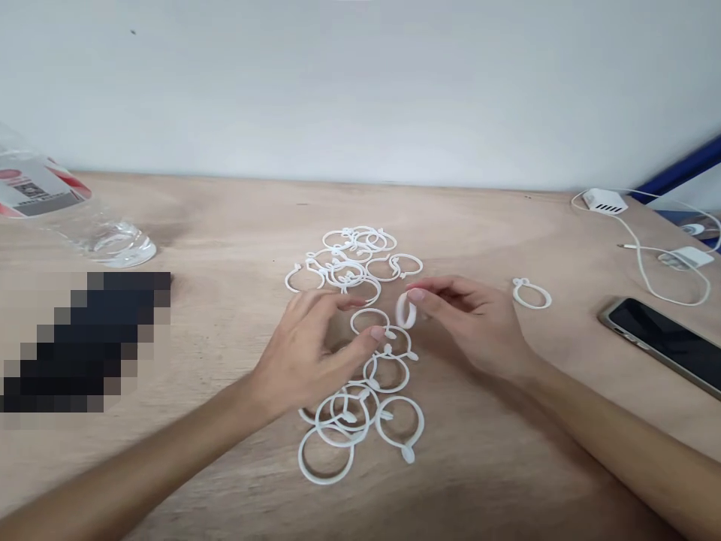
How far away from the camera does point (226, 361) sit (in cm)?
22.2

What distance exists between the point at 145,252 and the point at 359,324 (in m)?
0.288

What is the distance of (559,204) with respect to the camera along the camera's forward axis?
18.76 inches

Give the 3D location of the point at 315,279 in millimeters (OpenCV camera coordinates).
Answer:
(-59, 16, 299)

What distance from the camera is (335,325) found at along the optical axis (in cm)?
25.7

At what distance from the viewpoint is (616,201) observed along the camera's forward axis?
1.556ft

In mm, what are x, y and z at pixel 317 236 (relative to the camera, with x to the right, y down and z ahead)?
(-65, -67, 344)

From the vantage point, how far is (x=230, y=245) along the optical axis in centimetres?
31.5

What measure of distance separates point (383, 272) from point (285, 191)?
0.856 ft

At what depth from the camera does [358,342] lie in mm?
172

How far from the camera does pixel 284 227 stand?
347mm

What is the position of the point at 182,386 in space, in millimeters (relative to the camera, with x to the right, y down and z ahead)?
(-157, 136, 202)

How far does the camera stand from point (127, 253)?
27.2 cm

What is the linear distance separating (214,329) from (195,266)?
0.116 meters

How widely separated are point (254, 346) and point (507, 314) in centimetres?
23.2

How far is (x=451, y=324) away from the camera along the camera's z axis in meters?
0.183
